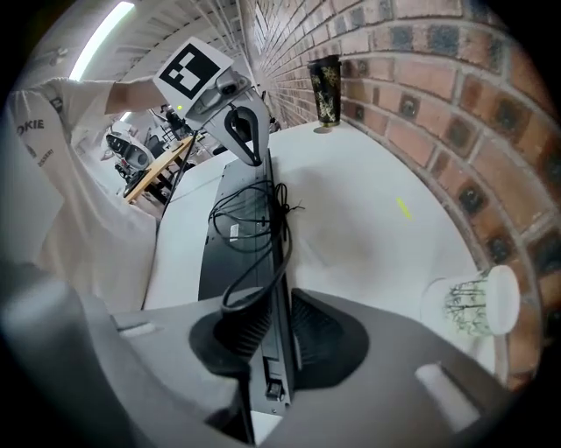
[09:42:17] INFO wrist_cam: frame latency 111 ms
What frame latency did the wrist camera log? The wrist camera logged a frame latency of 111 ms.
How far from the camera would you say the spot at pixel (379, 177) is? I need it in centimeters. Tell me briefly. Estimated at 19.8 cm.
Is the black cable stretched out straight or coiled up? The black cable is loosely coiled up.
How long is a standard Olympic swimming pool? 50 metres
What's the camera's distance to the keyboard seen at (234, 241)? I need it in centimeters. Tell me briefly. About 17.1 cm.
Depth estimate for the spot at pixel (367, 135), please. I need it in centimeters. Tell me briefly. About 27.7 cm from the camera.
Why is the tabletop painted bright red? It isn't red; the tabletop is white.
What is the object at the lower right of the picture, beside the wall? A white cup with a tree design
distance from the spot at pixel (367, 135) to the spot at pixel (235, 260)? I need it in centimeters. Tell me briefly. Roughly 41.5 cm in a straight line.
